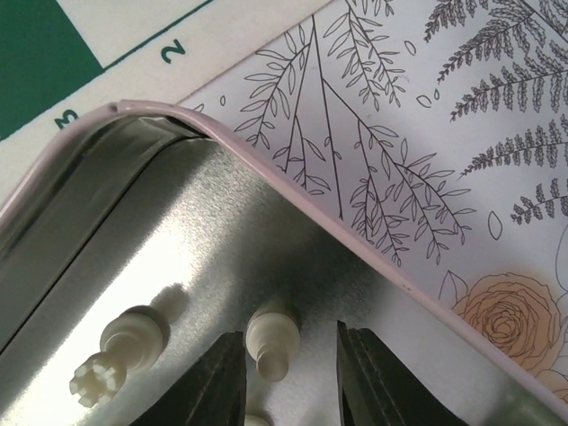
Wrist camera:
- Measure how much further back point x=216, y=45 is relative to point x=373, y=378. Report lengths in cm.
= 4.5
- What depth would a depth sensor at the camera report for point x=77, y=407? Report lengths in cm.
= 12.1
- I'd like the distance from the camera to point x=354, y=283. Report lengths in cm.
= 12.0
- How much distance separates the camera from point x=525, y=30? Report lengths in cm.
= 11.7
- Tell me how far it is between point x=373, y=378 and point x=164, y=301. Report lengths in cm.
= 7.2
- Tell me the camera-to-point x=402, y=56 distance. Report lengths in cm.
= 11.7
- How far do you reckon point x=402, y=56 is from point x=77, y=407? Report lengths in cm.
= 14.9
